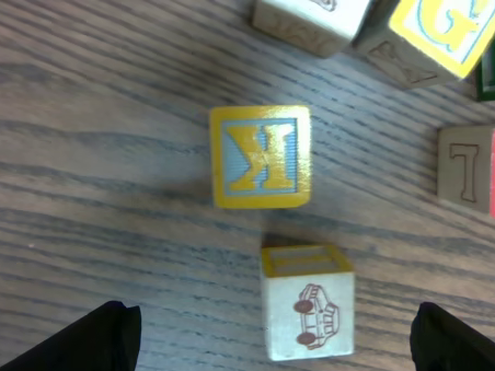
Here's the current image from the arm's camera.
Could a parallel gripper set to 0.05 meters close around the yellow-rimmed cube @ (260, 135)?
Yes.
Depth reading at the yellow-rimmed cube @ (260, 135)? Tell me briefly.
0.103 meters, roughly.
Tell me how far it is between the pale picture cube @ (313, 23) and the yellow-rimmed cube @ (260, 135). Tell me briefly.
Close to 0.035 meters.
Estimate how far from the lens the pale picture cube @ (313, 23) is. Tell me briefly.
Depth: 0.101 meters.
